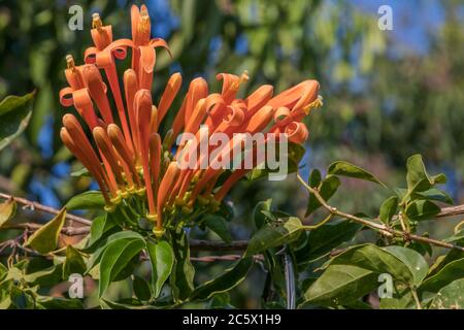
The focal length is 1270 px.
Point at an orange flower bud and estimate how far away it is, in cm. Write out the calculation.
Location: (166, 190)
Endpoints: (157, 228), (174, 161)
Size in pixels = sqrt((174 - 157)^2 + (228 - 161)^2) = 69 px
Actual size ≈ 4.6 cm
Depth = focal length * actual size / size in pixels = 1270 * 4.6 / 69 = 84.7 cm
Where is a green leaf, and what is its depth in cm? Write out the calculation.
Location: (356, 275)
Endpoints: (304, 294), (399, 259)
Size in pixels = sqrt((399 - 304)^2 + (294 - 259)^2) = 101 px
Actual size ≈ 6.5 cm
Depth = focal length * actual size / size in pixels = 1270 * 6.5 / 101 = 81.7 cm
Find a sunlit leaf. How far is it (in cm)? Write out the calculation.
Location: (224, 281)
Endpoints: (191, 298), (252, 263)
Size in pixels = sqrt((252 - 191)^2 + (298 - 263)^2) = 70 px
Actual size ≈ 4.8 cm
Depth = focal length * actual size / size in pixels = 1270 * 4.8 / 70 = 87.1 cm
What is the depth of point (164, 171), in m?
0.869
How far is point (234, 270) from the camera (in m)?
0.867
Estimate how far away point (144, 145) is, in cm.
84.7
